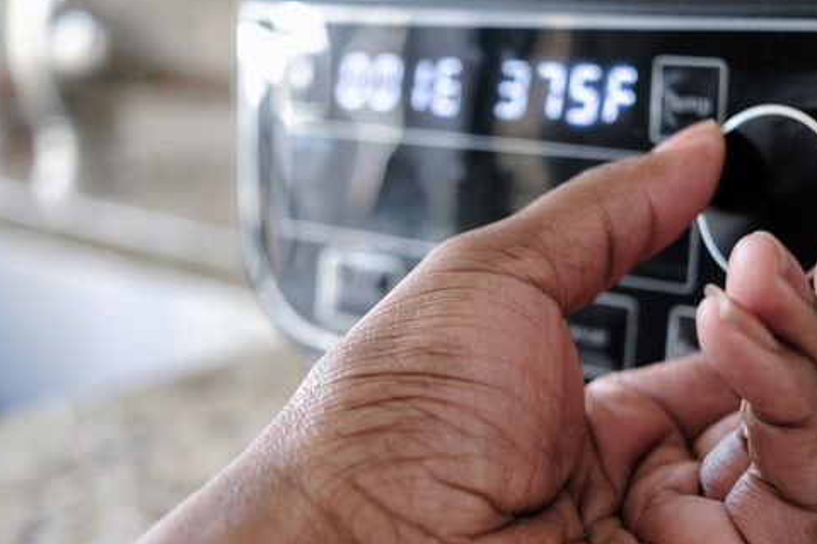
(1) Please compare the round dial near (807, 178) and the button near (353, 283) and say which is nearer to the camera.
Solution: The round dial.
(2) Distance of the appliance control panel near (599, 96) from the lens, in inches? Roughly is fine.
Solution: ~14 in.
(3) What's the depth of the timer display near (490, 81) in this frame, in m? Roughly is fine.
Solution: ~0.38 m.
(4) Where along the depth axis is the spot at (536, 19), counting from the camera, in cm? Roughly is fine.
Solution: ~37 cm.
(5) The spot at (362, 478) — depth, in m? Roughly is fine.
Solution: ~0.30 m.
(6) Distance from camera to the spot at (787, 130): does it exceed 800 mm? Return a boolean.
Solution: False
